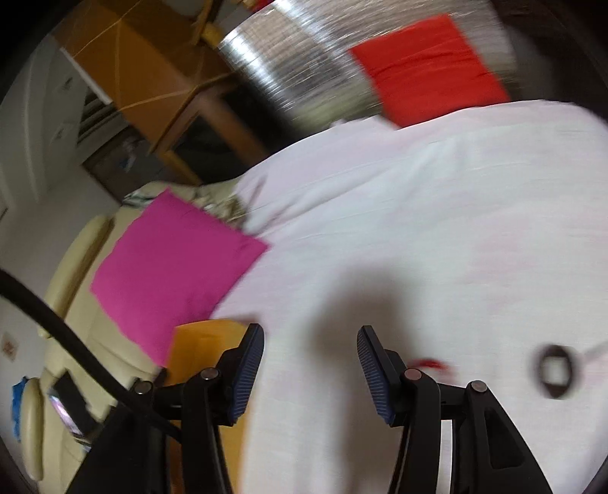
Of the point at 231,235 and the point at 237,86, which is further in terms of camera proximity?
the point at 237,86

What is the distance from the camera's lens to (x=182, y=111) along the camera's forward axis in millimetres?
630

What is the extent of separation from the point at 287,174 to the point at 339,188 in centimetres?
14.8

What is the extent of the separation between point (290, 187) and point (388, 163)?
0.233 meters

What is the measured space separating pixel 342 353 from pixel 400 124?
613 mm

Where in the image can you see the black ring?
(555, 371)

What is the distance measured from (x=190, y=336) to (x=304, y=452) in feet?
1.069

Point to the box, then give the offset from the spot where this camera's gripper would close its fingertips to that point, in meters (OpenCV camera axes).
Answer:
[201, 342], offset (-0.216, 0.117, 0.293)

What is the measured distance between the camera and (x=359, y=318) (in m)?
0.263

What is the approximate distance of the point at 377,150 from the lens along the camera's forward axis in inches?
17.09

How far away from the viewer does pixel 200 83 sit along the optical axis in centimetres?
56.6

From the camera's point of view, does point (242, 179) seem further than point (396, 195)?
Yes

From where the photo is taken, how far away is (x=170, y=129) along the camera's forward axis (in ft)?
2.288

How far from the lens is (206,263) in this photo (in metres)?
0.461

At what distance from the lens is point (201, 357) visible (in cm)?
39.6

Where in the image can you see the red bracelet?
[431, 366]

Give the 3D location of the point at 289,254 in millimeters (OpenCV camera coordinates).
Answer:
(-35, -24, 433)

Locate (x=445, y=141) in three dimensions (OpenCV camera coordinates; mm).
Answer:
(270, -246, 351)

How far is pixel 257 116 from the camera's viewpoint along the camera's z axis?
0.788 m

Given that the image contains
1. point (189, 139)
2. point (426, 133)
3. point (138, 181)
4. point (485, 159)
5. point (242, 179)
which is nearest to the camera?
point (485, 159)
